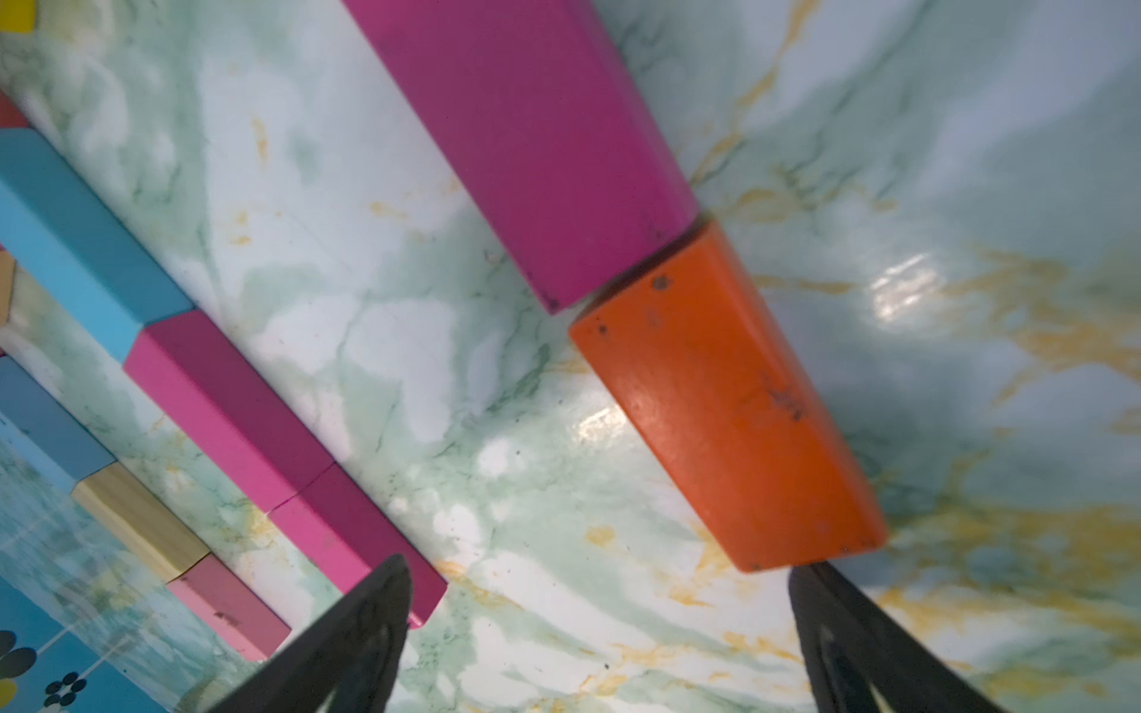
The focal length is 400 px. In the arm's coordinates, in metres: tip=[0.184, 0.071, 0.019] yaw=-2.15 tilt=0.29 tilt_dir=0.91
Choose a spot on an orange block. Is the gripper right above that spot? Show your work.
Orange block: pixel (723, 396)
Spot straight below the gripper: (611, 523)
Error right in the image ≈ 0.023 m
Error up in the image ≈ 0.052 m
Image right, in the arm's axes = (cos(yaw), sin(yaw)) = (cos(-2.15), sin(-2.15)) = (-0.547, -0.837)
Image up, in the arm's axes = (-sin(yaw), cos(yaw)) = (0.837, -0.547)
Move = error right · image right + error up · image up = 0.023 · (-0.547, -0.837) + 0.052 · (0.837, -0.547) = (0.031, -0.048) m
Goal = tip + move = (0.184, 0.071) + (0.031, -0.048) = (0.215, 0.023) m
Distance to move = √(0.031² + (-0.048)²) = 0.057 m
Lined up (within 0.02 m)? 0.057 ≥ 0.02, so no
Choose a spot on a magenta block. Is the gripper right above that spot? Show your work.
Magenta block: pixel (524, 141)
Spot straight below the gripper: (611, 523)
Error right in the image ≈ -0.010 m
Error up in the image ≈ 0.087 m
Image right, in the arm's axes = (cos(yaw), sin(yaw)) = (cos(-2.15), sin(-2.15)) = (-0.547, -0.837)
Image up, in the arm's axes = (-sin(yaw), cos(yaw)) = (0.837, -0.547)
Move = error right · image right + error up · image up = -0.010 · (-0.547, -0.837) + 0.087 · (0.837, -0.547) = (0.078, -0.039) m
Goal = tip + move = (0.184, 0.071) + (0.078, -0.039) = (0.262, 0.032) m
Distance to move = √(0.078² + (-0.039)²) = 0.087 m
Lined up (within 0.02 m)? 0.087 ≥ 0.02, so no
